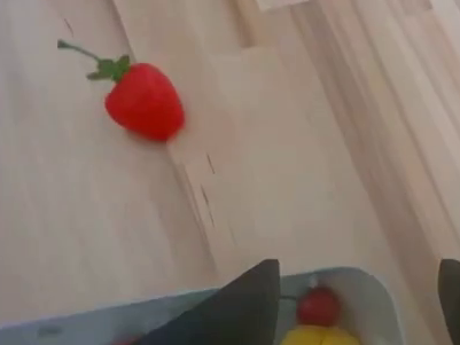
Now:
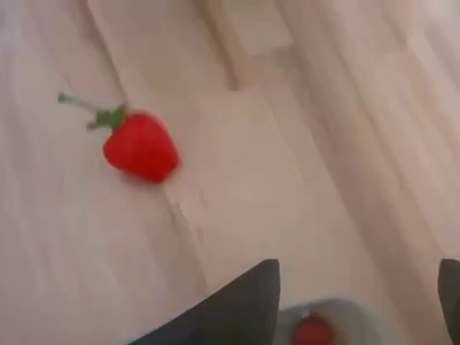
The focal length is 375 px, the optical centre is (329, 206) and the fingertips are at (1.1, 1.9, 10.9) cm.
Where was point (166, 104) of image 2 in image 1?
[172, 57]
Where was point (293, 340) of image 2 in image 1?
[298, 311]
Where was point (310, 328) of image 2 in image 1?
[317, 299]
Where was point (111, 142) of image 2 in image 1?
[114, 96]
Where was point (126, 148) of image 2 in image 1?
[130, 103]
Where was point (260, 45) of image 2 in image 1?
out of view
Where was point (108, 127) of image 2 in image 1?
[110, 80]
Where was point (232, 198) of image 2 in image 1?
[240, 163]
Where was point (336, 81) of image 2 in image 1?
[354, 41]
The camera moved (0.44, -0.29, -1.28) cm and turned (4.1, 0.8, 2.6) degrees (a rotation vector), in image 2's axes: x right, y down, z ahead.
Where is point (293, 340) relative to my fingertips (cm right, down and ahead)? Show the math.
In image 1: (298, 311)
Lens distortion: small
Corrected for the turn = (298, 311) rotated by (-4.1, -0.8, -2.6) degrees = (297, 342)
Shift in x = 297 − 293 = 4 px, too small to triangulate
Depth ≈ 23.8 cm
Right of the camera = (x − centre x) × depth ÷ focal length = (293 − 329) × 23.8 ÷ 375 = -2.3 cm
Down from the camera = (y − centre y) × depth ÷ focal length = (340 − 206) × 23.8 ÷ 375 = 8.5 cm
From the fingertips = (right, down, depth) − fingertips = (-2.3, 8.5, 23.8) − (1.1, 1.9, 10.9) = (-3.4, 6.6, 12.9) cm
Would the fingertips close on that exact spot? no
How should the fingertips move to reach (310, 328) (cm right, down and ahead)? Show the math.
In image 1: (317, 299)
Lens distortion: small
Corrected for the turn = (317, 299) rotated by (-4.1, -0.8, -2.6) degrees = (316, 329)
Shift in x = 316 − 310 = 6 px, too small to triangulate
Depth ≈ 23.8 cm
Right of the camera = (x − centre x) × depth ÷ focal length = (310 − 329) × 23.8 ÷ 375 = -1.2 cm
Down from the camera = (y − centre y) × depth ÷ focal length = (328 − 206) × 23.8 ÷ 375 = 7.7 cm
From the fingertips = (right, down, depth) − fingertips = (-1.2, 7.7, 23.8) − (1.1, 1.9, 10.9) = (-2.3, 5.8, 12.9) cm
Would the fingertips close on that exact spot? no
